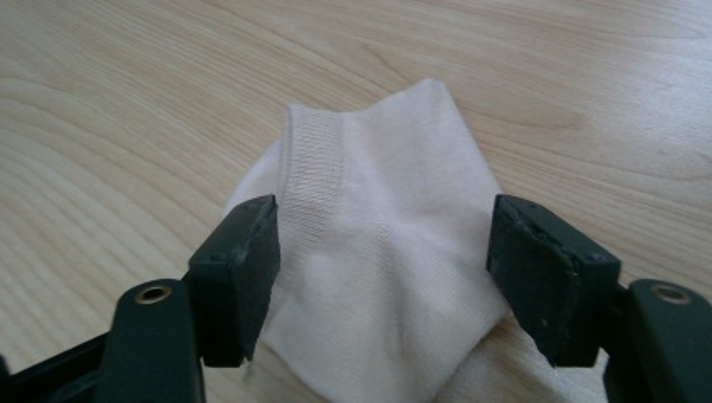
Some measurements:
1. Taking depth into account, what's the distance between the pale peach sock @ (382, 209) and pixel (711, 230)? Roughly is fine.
Straight line: 10 centimetres.
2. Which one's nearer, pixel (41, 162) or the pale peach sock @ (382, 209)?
That would be the pale peach sock @ (382, 209).
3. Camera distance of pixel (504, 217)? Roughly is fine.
Pixel (504, 217) sits about 8 centimetres away.
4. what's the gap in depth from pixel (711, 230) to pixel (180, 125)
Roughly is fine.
Roughly 6 centimetres farther from the camera.
